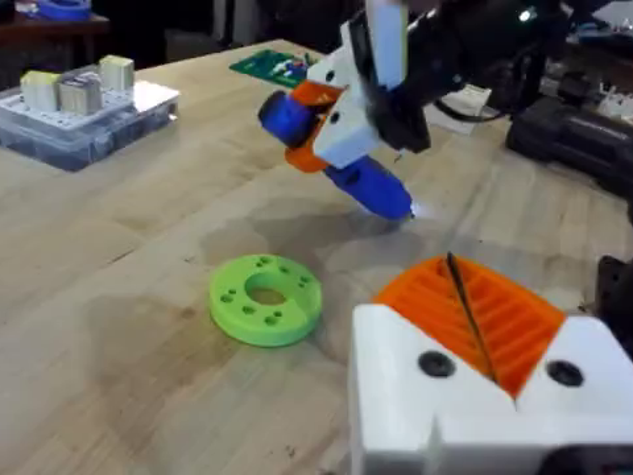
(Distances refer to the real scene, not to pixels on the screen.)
Euclidean pixel (570,285)–pixel (361,45) = 32.9 centimeters
farther one between pixel (416,346) and pixel (11,54) = Pixel (11,54)
viewer distance to pixel (487,145) = 75.9 centimeters
pixel (361,45) camera depth = 34.7 centimeters
more remote of pixel (400,29) and pixel (570,285) = Pixel (570,285)
